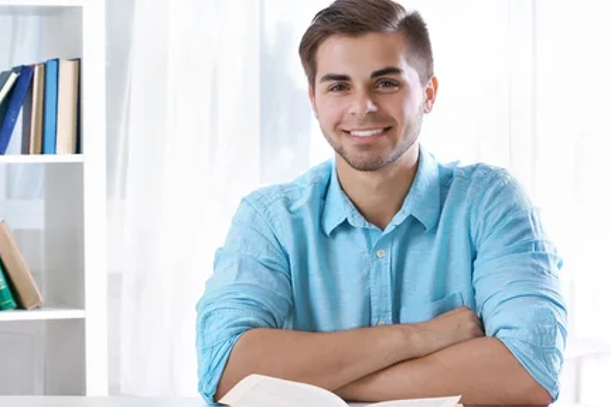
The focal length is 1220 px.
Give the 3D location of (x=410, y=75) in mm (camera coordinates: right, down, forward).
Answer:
(191, -232, 2218)

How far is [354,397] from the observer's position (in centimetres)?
192

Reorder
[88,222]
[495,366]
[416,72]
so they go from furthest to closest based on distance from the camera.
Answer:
[88,222] > [416,72] > [495,366]

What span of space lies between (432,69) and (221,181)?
1197 millimetres

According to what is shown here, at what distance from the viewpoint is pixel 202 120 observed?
342 cm

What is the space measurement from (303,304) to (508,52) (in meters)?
1.50

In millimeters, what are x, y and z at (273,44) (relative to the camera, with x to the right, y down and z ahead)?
(-89, -446, 3438)

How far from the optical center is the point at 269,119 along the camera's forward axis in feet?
11.3

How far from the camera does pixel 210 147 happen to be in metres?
3.43

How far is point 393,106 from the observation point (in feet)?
7.16

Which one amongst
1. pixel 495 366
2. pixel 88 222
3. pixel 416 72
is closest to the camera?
pixel 495 366

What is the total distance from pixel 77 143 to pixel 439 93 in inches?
40.0

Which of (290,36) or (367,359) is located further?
(290,36)

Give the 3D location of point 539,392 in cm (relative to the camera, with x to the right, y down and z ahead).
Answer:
(36, 29, 187)

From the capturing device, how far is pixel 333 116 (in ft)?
7.18

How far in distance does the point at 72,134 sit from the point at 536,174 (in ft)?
4.26

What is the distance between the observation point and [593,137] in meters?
3.42

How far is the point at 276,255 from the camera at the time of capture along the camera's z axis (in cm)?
218

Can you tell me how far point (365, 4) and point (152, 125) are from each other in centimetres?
133

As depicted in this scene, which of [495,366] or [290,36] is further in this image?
[290,36]

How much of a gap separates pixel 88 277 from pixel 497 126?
122 cm

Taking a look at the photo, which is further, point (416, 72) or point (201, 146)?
point (201, 146)

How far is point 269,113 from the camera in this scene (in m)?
3.46
